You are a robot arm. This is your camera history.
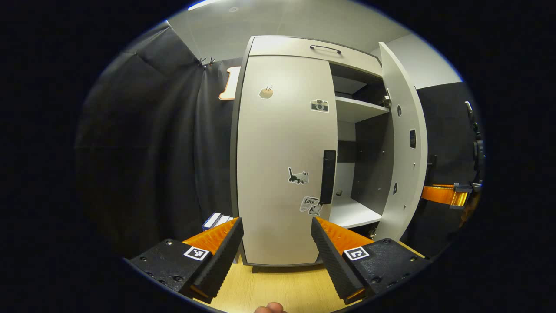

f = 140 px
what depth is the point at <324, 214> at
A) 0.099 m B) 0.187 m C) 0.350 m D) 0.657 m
C
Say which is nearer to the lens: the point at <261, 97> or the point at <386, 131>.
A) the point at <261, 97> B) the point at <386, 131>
A
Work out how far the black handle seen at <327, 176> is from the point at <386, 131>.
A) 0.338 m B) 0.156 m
A
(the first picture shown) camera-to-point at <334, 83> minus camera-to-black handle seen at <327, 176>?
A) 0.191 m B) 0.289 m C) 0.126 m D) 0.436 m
A
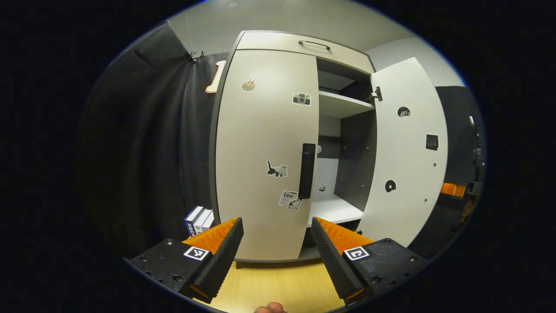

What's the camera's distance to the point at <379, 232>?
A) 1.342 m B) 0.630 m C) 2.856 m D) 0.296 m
D
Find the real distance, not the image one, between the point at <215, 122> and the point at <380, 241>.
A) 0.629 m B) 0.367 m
B
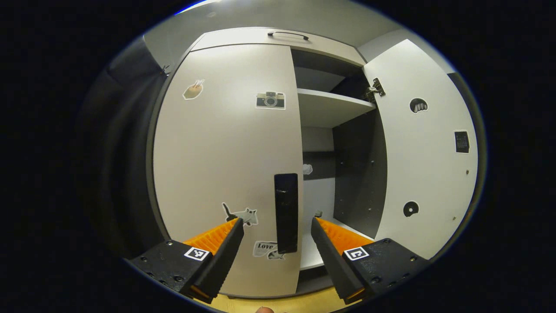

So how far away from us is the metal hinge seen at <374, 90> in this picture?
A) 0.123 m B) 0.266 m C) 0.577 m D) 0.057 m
B
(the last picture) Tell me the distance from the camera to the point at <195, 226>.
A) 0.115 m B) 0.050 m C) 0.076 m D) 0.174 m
D
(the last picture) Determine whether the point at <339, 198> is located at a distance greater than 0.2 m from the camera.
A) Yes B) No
A
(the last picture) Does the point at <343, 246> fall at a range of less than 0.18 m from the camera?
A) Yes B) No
A
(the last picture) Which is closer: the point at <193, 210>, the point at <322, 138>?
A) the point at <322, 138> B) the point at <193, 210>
B
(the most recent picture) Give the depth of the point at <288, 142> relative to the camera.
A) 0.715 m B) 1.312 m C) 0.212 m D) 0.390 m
C
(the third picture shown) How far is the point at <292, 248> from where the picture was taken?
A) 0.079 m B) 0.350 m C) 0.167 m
C
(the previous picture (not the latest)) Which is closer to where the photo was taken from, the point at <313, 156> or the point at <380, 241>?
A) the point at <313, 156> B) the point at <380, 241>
B
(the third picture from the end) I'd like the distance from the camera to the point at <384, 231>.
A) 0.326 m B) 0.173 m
A
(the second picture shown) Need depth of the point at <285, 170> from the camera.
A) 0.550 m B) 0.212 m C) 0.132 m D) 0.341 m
D
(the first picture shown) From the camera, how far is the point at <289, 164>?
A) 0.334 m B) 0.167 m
A
